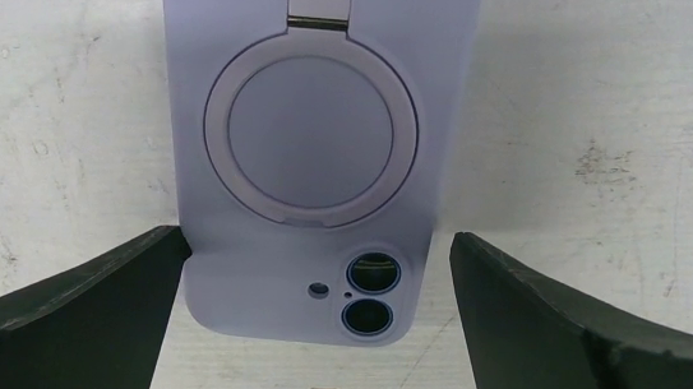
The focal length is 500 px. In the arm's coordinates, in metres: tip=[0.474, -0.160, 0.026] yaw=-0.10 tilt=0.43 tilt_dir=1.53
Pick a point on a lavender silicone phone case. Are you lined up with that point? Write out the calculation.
Lavender silicone phone case: at (329, 12)
Spot straight below the gripper: (314, 239)
Offset right in the picture ~ 0.005 m
Offset up in the picture ~ 0.065 m
Picture right, in the arm's axes = (cos(yaw), sin(yaw)) = (cos(-0.10), sin(-0.10)) = (0.995, -0.100)
Picture up, in the arm's axes = (-sin(yaw), cos(yaw)) = (0.100, 0.995)
Move = offset right * picture right + offset up * picture up = 0.005 * (0.995, -0.100) + 0.065 * (0.100, 0.995) = (0.011, 0.064) m
Target = tip + move = (0.474, -0.160) + (0.011, 0.064) = (0.485, -0.096) m
Distance to move = sqrt(0.011**2 + 0.064**2) = 0.065 m
Lined up (within 0.02 m)? 0.065 >= 0.02, so no
